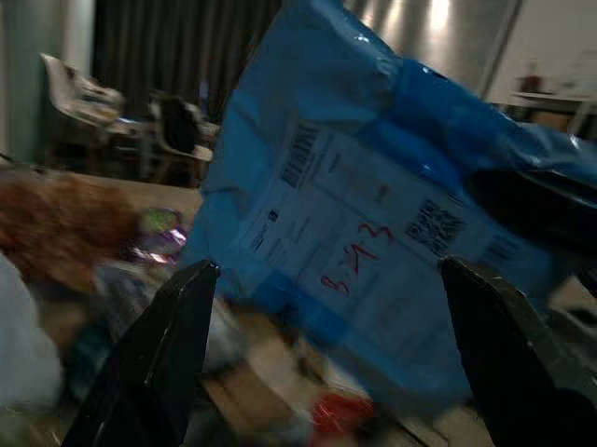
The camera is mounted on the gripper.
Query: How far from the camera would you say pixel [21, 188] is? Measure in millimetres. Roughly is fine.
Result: about 362 mm
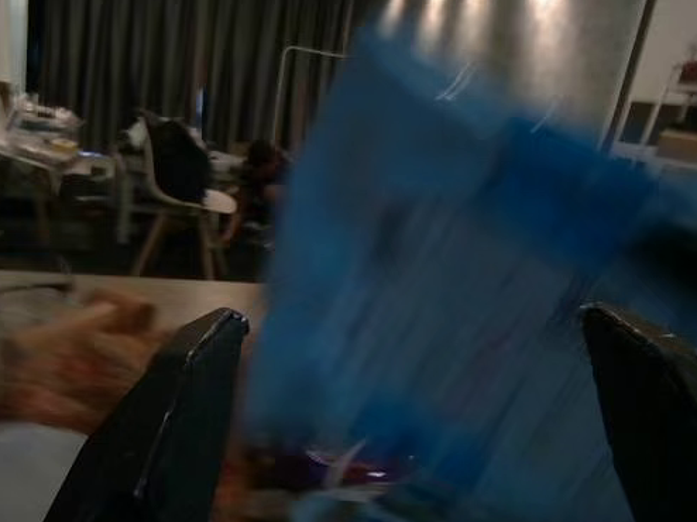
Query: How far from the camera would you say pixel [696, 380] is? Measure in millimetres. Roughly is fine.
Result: about 75 mm
